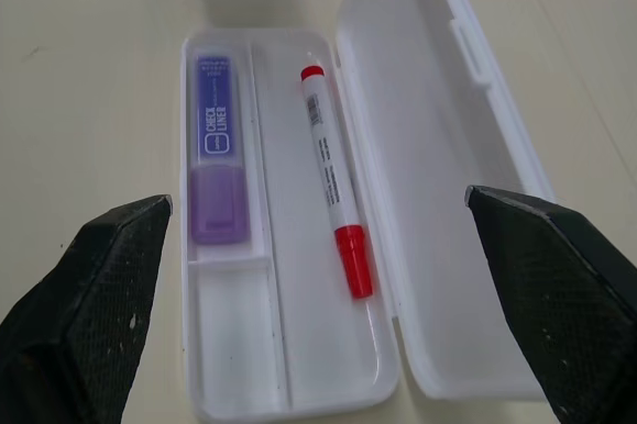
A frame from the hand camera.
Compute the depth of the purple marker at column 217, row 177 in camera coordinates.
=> 203 mm
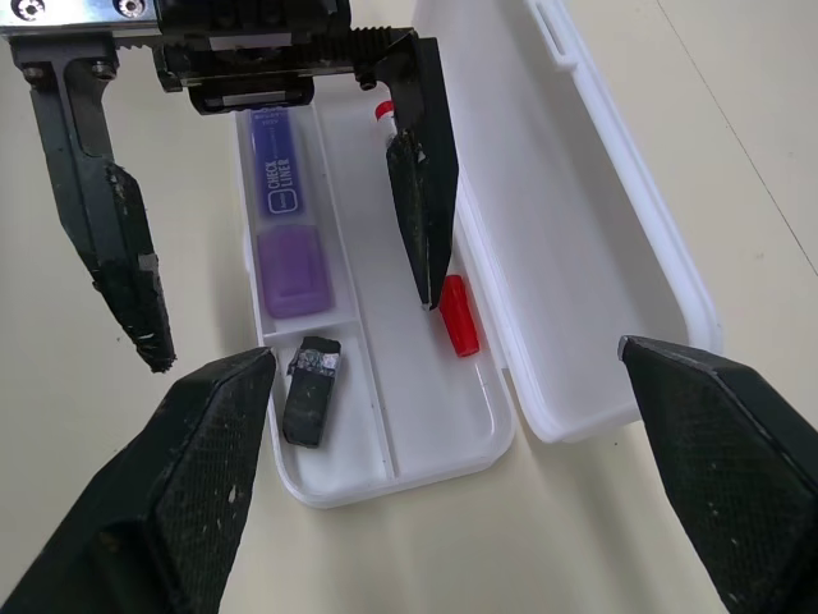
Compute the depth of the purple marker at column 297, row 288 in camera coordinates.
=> 196 mm
